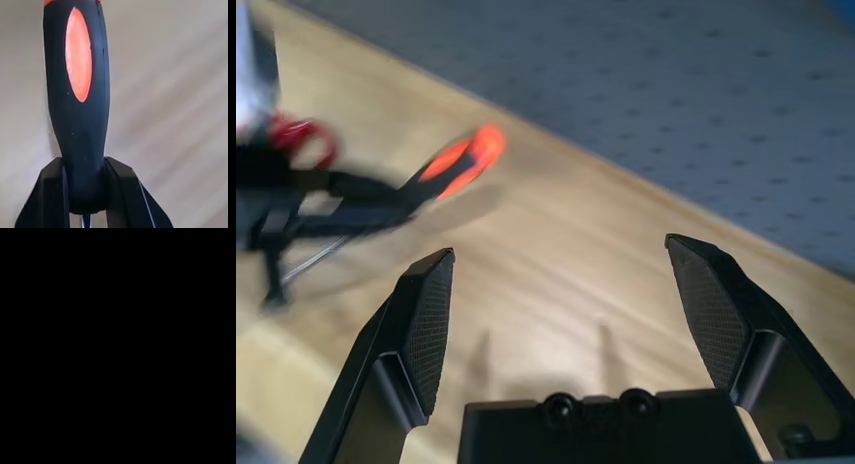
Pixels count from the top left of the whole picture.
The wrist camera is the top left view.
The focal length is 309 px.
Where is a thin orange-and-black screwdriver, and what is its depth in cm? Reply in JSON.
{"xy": [76, 89], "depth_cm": 11.6}
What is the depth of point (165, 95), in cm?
16.0
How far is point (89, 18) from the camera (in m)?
0.12
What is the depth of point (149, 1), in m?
0.17
